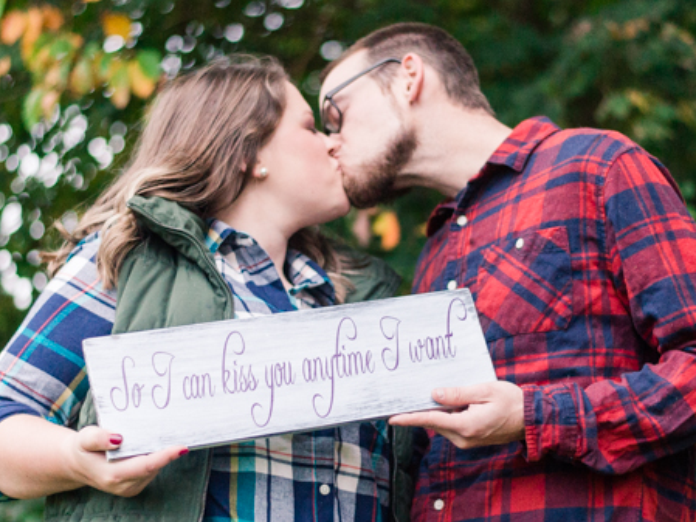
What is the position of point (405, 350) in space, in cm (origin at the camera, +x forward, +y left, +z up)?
(147, -9, -14)

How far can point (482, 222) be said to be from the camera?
1863mm

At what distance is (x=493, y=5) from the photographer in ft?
16.7

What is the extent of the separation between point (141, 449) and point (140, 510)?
0.16m

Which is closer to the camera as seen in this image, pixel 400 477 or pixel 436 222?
pixel 400 477

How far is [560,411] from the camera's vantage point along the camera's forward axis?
4.83ft

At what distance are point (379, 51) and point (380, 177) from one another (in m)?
0.32

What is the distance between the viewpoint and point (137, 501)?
1.47 meters

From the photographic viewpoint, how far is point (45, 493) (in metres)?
1.49

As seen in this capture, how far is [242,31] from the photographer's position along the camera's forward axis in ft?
12.6

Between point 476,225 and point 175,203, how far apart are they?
60cm

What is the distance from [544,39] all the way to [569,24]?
0.36 m

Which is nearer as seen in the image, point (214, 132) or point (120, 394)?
point (120, 394)

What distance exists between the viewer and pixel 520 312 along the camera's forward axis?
1.66m

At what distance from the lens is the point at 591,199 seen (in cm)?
169

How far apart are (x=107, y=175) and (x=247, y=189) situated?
5.24 ft

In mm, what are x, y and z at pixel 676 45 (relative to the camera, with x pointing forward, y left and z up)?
(3529, -1250, 819)

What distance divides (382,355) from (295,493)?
31 centimetres

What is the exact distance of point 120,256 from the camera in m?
1.62

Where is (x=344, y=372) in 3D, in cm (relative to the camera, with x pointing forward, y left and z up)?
(145, 0, -17)

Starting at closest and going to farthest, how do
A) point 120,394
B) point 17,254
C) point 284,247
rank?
point 120,394 → point 284,247 → point 17,254

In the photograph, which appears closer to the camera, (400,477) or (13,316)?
(400,477)

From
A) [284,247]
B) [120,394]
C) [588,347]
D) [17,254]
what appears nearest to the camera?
[120,394]
